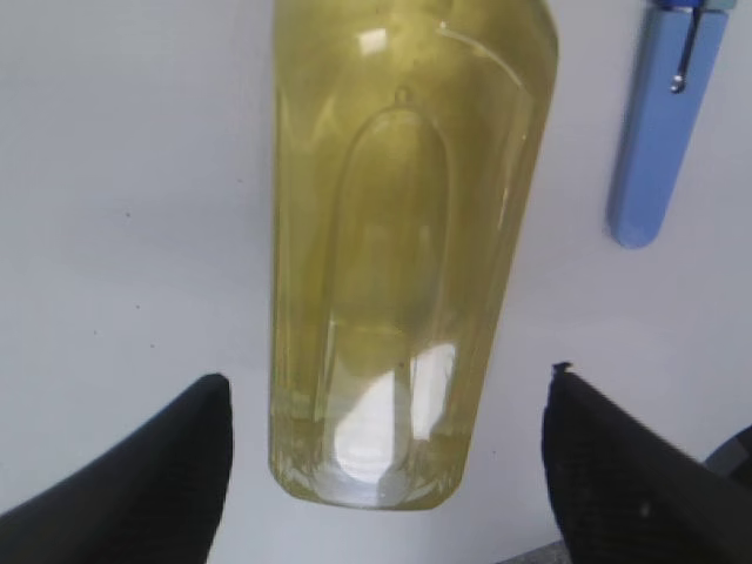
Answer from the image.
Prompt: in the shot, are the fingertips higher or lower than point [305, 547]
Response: higher

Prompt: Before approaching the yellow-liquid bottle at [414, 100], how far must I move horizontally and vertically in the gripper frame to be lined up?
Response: 5 mm right / 62 mm up

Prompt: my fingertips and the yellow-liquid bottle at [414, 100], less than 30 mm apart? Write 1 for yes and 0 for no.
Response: 0

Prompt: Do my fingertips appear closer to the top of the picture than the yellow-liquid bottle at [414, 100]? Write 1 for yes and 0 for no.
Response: 0

